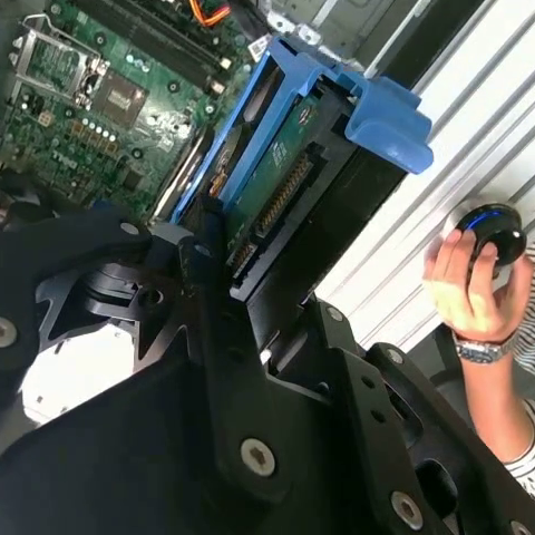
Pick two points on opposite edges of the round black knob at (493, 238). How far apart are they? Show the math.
True size ≈ 6.5 cm
Edges: (481, 205), (504, 267)
Size in pixels = √((504 − 481)² + (267 − 205)²) = 66 px
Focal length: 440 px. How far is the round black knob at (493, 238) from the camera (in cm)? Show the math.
Depth = focal length × true size ÷ size in pixels = 440 × 6.5 ÷ 66 = 43.3 cm
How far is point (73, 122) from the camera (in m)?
0.429
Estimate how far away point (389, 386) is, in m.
0.111
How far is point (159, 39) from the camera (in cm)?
37.7
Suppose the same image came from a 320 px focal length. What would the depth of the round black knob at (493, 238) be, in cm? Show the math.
Depth = focal length × true size ÷ size in pixels = 320 × 6.5 ÷ 66 = 31.5 cm
